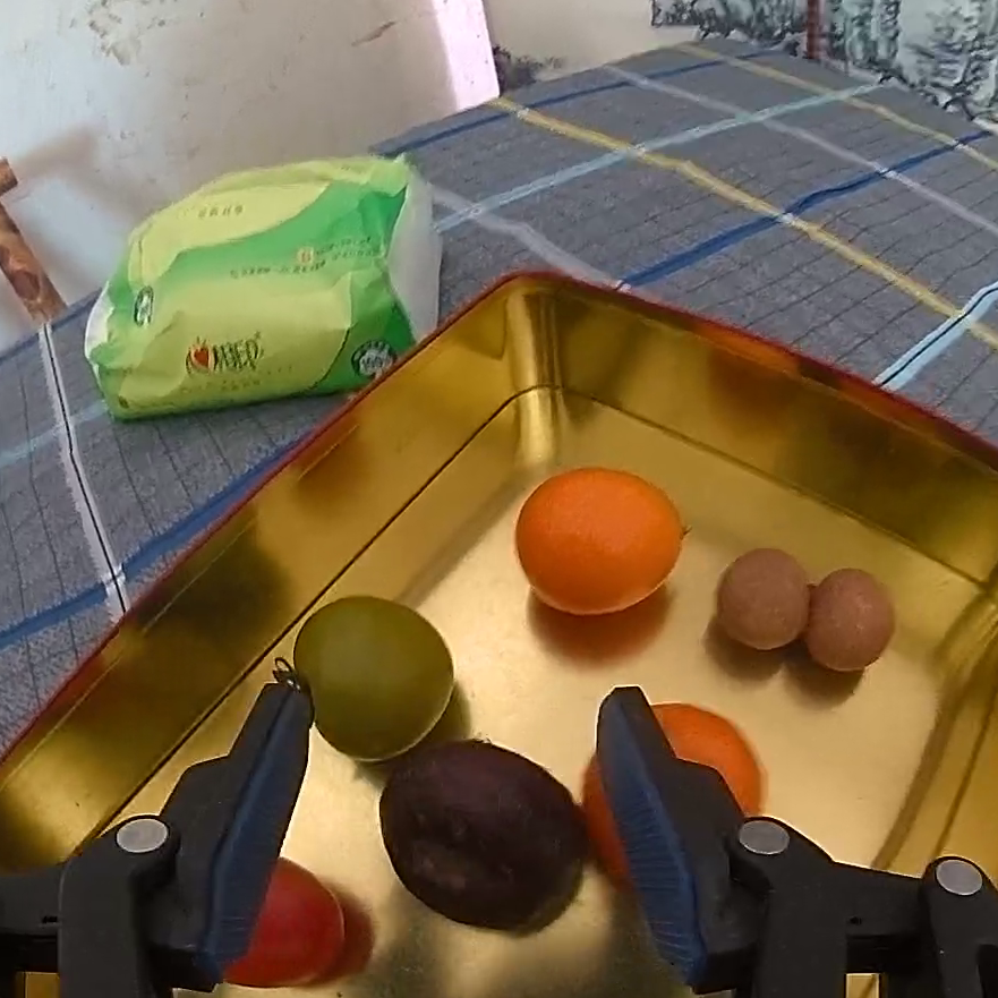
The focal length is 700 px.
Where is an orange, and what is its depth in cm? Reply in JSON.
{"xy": [599, 535], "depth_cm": 15.7}
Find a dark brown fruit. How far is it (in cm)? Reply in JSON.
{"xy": [479, 832], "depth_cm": 12.2}
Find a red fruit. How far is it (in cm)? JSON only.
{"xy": [297, 939], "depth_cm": 12.0}
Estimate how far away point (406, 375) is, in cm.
18.0
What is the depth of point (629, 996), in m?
0.120
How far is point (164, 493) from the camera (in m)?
0.233
